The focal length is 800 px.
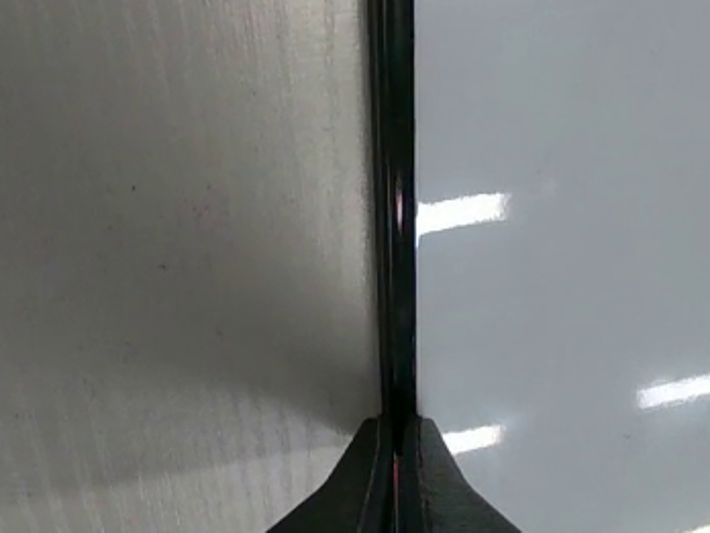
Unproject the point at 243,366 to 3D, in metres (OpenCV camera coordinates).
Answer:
(-0.019, 0.018, 0.141)

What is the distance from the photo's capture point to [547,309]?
0.15 meters

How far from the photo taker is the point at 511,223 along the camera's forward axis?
13.7cm

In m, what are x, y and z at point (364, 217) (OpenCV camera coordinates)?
(0.002, -0.008, 0.134)

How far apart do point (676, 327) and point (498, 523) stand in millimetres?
88

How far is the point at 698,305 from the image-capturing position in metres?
0.16

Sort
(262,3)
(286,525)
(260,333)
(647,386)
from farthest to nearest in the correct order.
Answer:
(647,386) > (260,333) > (262,3) > (286,525)

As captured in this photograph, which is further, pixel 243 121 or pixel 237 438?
pixel 237 438

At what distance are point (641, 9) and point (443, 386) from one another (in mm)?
73

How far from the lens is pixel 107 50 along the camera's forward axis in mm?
115

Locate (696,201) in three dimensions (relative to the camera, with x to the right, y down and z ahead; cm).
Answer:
(6.3, -1.2, 14.6)

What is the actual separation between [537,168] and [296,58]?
43mm

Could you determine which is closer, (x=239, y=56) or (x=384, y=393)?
(x=239, y=56)

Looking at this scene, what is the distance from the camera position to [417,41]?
120 mm

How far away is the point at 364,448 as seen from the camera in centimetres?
12.2

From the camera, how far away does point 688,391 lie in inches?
6.63

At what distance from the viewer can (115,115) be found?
11.9 centimetres

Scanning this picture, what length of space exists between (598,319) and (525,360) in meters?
0.02

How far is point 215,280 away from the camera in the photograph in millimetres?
133

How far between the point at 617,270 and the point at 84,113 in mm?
96

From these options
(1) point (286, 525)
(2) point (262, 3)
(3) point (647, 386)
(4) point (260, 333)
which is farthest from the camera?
(3) point (647, 386)

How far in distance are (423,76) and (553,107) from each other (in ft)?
0.07

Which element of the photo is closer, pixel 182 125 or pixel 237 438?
pixel 182 125
